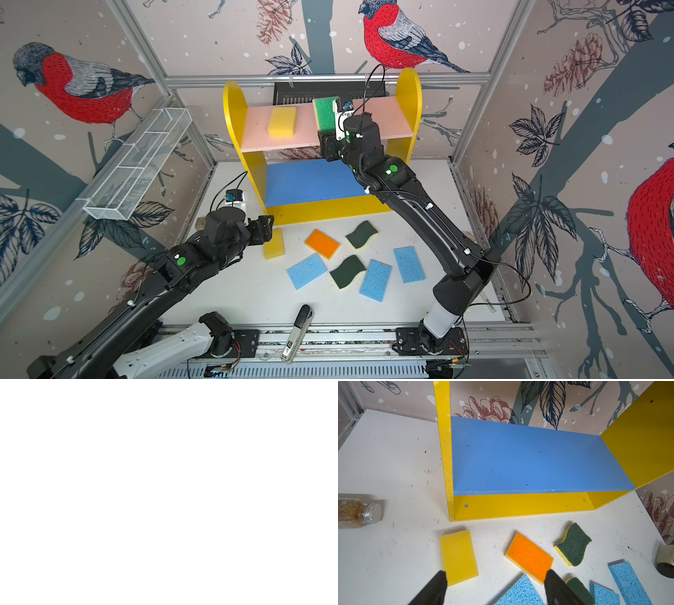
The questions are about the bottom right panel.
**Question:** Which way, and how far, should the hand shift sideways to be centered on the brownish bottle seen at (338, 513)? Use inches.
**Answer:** 11.8 in left.

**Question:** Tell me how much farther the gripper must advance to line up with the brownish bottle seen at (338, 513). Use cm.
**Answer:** Around 16.5 cm forward.

